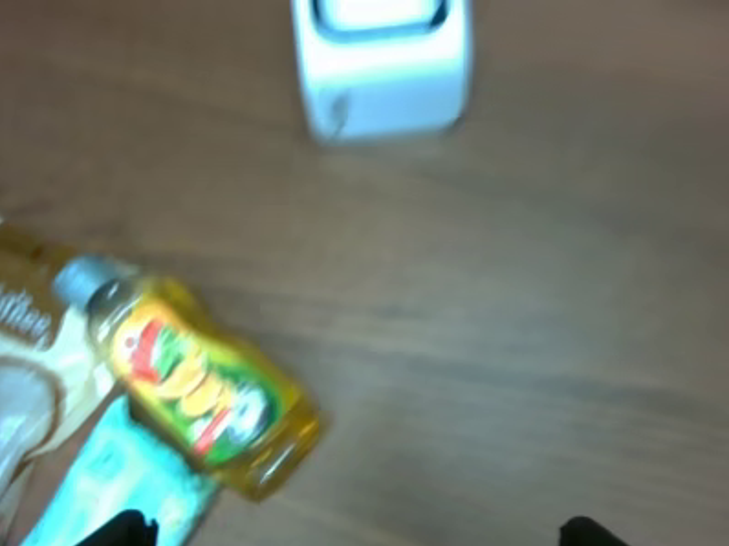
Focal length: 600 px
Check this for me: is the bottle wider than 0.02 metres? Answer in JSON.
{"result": true}
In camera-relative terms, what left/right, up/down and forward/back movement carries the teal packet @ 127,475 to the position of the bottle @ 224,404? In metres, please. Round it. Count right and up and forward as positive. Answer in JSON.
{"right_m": 0.05, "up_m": 0.04, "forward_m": -0.02}
